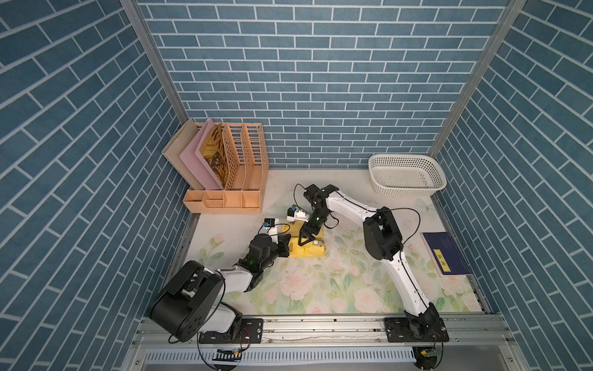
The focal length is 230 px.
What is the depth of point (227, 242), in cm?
95.8
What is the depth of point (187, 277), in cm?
46.9
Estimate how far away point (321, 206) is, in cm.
79.9
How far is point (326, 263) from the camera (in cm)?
90.5
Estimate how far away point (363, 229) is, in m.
0.625
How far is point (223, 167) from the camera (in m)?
1.064
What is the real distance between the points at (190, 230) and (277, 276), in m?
0.470
